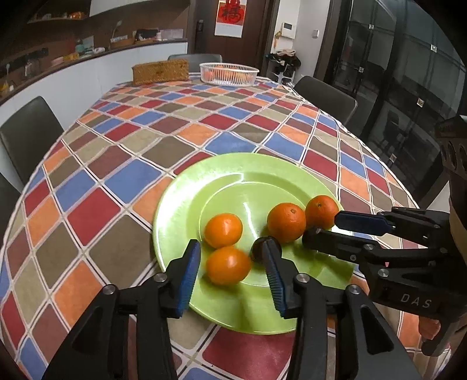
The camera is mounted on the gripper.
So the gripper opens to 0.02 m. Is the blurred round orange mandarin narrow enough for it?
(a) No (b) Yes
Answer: a
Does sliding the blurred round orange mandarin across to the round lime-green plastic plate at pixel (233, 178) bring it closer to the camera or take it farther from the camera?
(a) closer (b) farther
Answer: b
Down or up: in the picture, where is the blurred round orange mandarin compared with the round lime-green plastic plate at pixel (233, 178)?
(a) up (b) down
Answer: b
